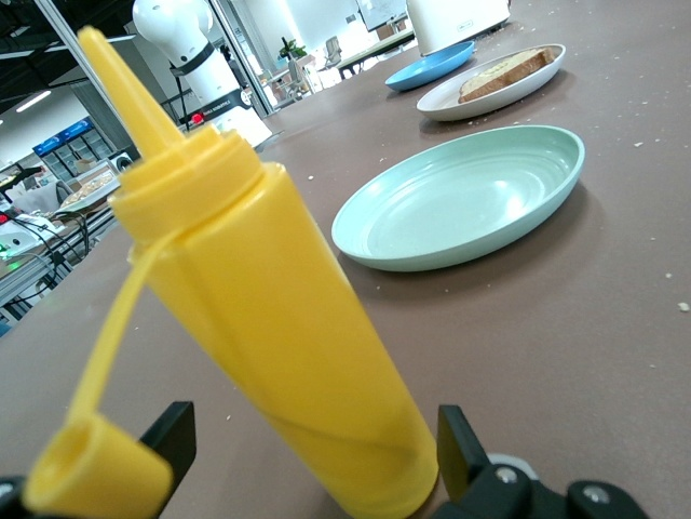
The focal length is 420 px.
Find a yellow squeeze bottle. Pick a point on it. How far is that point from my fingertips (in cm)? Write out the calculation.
Where the fingertips would meet: at (320, 413), depth ≈ 16.4 cm
Yellow squeeze bottle: at (245, 270), depth ≈ 9.5 cm
Ahead = object depth − fingertip depth = 9.5 − 16.4 = -6.9 cm
Right of the fingertips ≈ -1.2 cm
Down from the fingertips ≈ -5.8 cm
Total distance = √(ahead² + right² + down²) = √((-6.9)² + (-1.2)² + (-5.8)²) = 9.1 cm
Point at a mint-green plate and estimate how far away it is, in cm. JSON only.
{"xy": [469, 195], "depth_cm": 34.6}
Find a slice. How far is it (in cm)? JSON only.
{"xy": [519, 65], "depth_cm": 49.7}
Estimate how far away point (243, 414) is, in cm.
24.6
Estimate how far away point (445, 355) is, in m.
0.218
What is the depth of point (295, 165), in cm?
73.1
